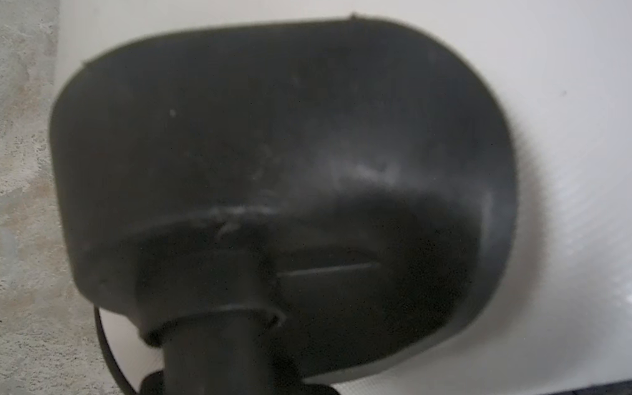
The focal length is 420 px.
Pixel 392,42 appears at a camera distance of 6.8 centimetres.
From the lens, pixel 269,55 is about 6.3 centimetres away.
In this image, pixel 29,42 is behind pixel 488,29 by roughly 22.5 centimetres.
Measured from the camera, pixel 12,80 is 28.7 centimetres away.
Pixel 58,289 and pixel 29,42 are 19.4 centimetres apart.
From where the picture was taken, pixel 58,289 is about 22.9 centimetres away.
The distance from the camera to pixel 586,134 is 8.0 centimetres.
